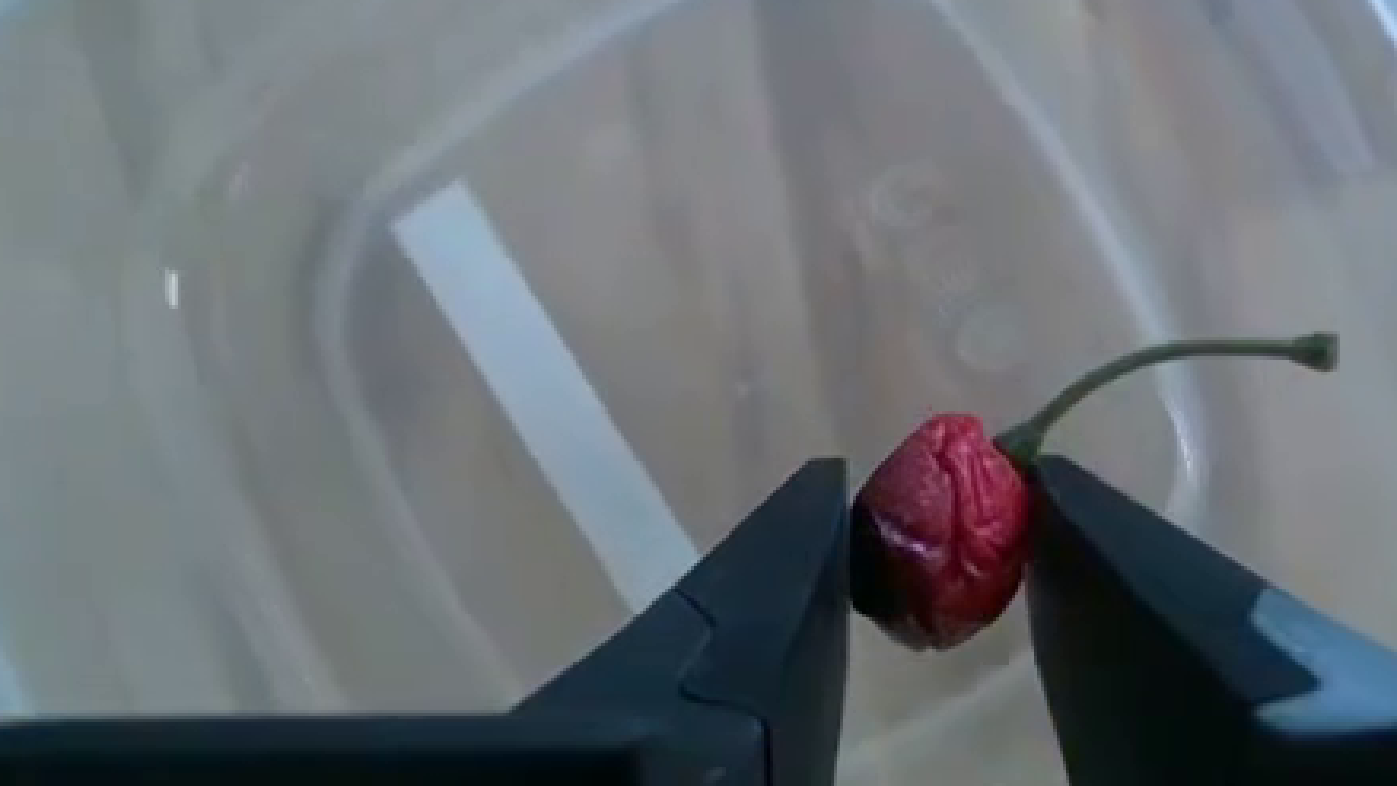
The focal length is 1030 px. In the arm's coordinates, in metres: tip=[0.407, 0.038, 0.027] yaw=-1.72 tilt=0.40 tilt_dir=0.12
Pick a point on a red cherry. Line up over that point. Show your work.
Red cherry: at (940, 526)
Going straight down, the gripper lands at: (953, 501)
Gap right in the picture ≈ -0.001 m
Gap up in the picture ≈ 0.000 m
Picture right, in the arm's axes = (cos(yaw), sin(yaw)) = (cos(-1.72), sin(-1.72)) = (-0.149, -0.989)
Picture up, in the arm's axes = (-sin(yaw), cos(yaw)) = (0.989, -0.149)
Move = gap right × picture right + gap up × picture up = -0.001 × (-0.149, -0.989) + 0.000 × (0.989, -0.149) = (0.000, 0.001) m
Goal = tip + move = (0.407, 0.038) + (0.000, 0.001) = (0.407, 0.039) m
Length of the move = √(0.000² + 0.001²) = 0.001 m
Lined up before moving (within 0.02 m)? 0.001 < 0.02, so yes
